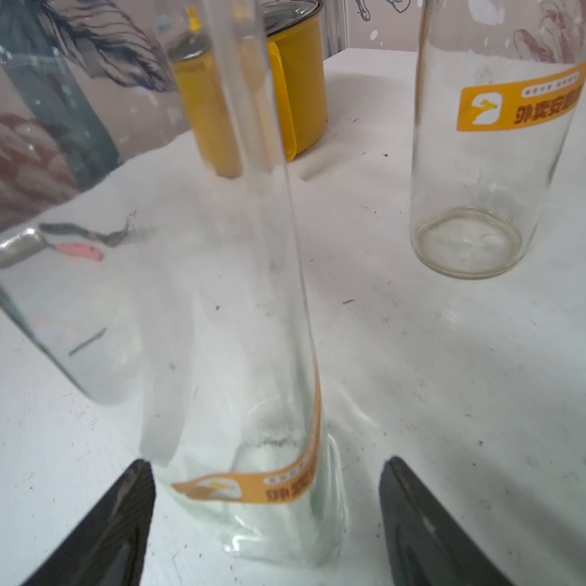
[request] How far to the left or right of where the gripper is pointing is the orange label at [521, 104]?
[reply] Right by 0.111 metres
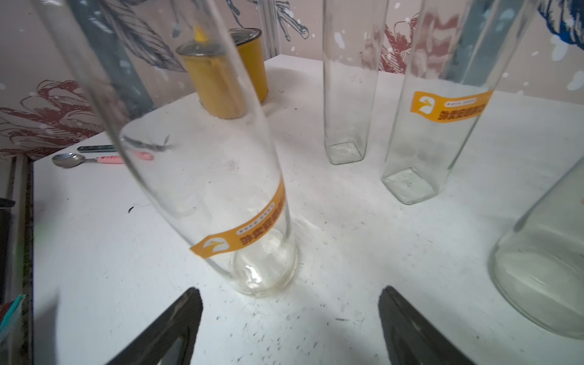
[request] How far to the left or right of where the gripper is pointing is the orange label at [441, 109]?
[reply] Right by 0.119 metres
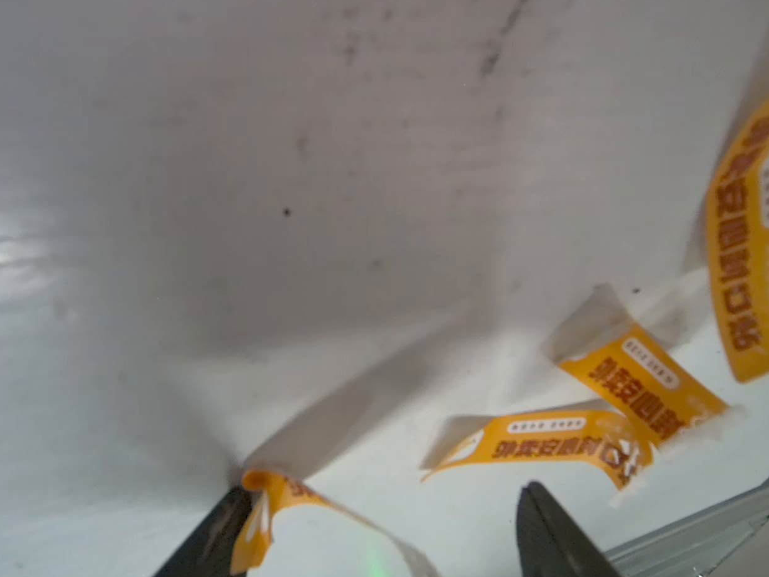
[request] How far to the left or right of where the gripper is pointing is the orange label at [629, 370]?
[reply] Right by 0.066 metres
